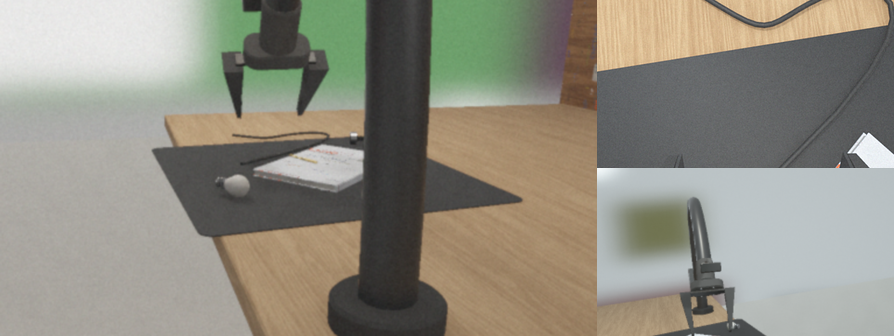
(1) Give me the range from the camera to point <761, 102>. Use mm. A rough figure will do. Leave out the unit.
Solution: 225
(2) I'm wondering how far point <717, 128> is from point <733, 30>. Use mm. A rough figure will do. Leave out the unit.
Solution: 89
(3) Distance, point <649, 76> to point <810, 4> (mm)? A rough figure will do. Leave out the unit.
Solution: 157
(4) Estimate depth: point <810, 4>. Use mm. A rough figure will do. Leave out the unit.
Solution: 239
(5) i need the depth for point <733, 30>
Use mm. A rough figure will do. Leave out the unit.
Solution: 239
